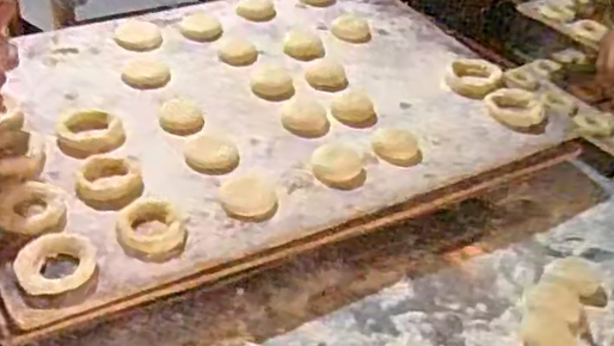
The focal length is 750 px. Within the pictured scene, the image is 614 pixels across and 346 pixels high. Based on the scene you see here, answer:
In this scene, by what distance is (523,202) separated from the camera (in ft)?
2.437

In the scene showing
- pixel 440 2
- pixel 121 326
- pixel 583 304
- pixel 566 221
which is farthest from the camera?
pixel 440 2

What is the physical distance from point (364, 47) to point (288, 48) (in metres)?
0.093

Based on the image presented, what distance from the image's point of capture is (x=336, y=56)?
0.852 metres

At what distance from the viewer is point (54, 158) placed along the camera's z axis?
0.665 metres

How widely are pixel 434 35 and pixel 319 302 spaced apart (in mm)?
423

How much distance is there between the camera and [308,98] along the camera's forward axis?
2.554ft

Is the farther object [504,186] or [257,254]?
[504,186]

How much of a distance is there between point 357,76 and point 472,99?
123 millimetres

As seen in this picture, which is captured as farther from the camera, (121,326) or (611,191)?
(611,191)

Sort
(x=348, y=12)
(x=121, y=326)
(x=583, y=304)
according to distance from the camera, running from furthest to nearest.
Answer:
(x=348, y=12) > (x=583, y=304) > (x=121, y=326)

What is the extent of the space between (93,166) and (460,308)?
342 mm

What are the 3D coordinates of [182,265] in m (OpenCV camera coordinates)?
(-0.101, 0.075, 0.602)

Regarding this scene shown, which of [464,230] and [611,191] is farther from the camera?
[611,191]

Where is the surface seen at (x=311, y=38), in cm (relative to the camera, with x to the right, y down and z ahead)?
(0.4, -15.3, 85.9)

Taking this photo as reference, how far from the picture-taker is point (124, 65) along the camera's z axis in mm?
796

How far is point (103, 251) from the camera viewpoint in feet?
1.929

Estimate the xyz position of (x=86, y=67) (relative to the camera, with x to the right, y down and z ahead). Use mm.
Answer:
(-236, -113, 789)

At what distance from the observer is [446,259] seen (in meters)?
0.701

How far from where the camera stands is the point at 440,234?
719 millimetres

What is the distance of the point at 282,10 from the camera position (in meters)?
0.918

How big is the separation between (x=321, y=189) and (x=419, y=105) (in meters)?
0.176

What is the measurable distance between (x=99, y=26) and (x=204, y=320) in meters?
0.416
